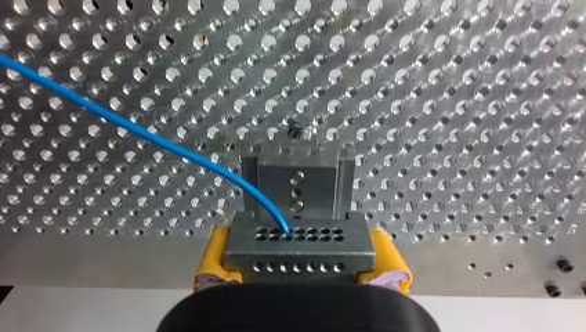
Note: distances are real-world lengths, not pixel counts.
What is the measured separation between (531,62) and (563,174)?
0.091 m

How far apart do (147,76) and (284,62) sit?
0.087 meters

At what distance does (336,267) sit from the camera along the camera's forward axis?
0.386 ft

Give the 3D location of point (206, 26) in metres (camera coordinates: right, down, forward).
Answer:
(-0.051, -0.087, 0.241)

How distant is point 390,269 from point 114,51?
0.712 ft

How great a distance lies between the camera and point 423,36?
24.0 cm

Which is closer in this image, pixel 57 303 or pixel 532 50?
pixel 532 50

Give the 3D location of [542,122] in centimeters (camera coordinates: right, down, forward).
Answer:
(15.9, -3.5, 26.8)

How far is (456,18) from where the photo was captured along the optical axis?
0.768 feet

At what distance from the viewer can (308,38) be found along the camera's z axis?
24.3 cm

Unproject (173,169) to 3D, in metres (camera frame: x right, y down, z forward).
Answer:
(-0.087, -0.006, 0.299)

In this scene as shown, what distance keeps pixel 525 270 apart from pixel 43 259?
40.2 centimetres

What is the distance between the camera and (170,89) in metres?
0.264

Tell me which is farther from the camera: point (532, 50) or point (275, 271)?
point (532, 50)

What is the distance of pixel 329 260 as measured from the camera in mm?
117

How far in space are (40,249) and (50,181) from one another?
0.251 ft

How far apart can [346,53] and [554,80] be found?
0.418ft

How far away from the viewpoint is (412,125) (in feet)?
0.892

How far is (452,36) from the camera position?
0.786 ft

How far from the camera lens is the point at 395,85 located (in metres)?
0.257

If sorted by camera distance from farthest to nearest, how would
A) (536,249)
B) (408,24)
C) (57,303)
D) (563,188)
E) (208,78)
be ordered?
(57,303) → (536,249) → (563,188) → (208,78) → (408,24)

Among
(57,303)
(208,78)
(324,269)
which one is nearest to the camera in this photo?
(324,269)

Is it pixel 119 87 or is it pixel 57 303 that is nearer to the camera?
pixel 119 87
